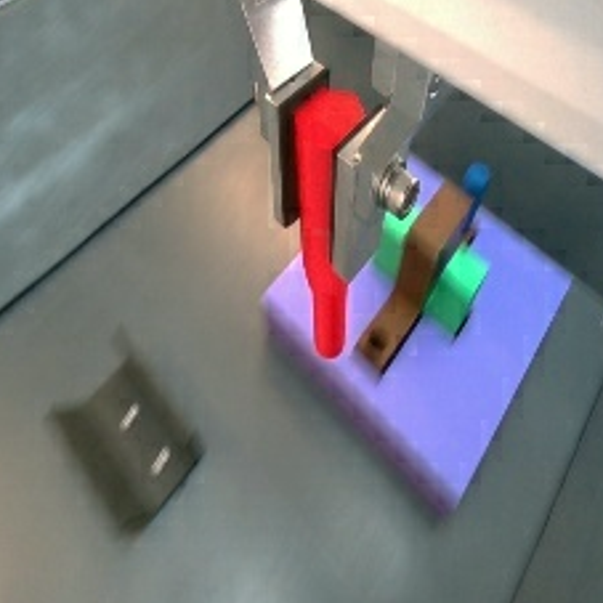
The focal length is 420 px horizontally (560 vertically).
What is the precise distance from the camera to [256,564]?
1.196ft

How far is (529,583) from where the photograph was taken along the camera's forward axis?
35.1 centimetres

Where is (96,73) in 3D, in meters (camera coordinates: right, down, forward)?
(-0.257, -0.216, 0.523)

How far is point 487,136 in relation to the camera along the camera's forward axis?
0.51 metres

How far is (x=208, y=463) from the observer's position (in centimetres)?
40.3

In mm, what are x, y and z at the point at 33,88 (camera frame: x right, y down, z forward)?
(-314, -187, 486)

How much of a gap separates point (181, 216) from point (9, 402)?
0.25 meters

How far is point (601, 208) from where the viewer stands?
1.471ft

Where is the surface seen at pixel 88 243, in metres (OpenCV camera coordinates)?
(-0.266, -0.055, 0.518)

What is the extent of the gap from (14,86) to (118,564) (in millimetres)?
414

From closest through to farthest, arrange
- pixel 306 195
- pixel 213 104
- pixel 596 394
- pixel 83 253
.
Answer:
pixel 306 195, pixel 596 394, pixel 83 253, pixel 213 104

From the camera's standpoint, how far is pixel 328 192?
134 millimetres

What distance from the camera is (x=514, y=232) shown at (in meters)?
0.53

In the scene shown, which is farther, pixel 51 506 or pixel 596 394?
pixel 596 394

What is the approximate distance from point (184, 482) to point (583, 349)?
44.3cm

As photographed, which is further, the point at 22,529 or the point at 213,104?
the point at 213,104

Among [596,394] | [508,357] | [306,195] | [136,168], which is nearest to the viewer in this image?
[306,195]

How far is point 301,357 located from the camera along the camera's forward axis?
0.43 meters

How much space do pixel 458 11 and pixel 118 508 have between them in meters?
0.38

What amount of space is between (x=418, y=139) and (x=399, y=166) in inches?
19.58

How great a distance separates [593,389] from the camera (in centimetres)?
43.9

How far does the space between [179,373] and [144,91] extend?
0.30m

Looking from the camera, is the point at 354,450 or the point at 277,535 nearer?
the point at 277,535
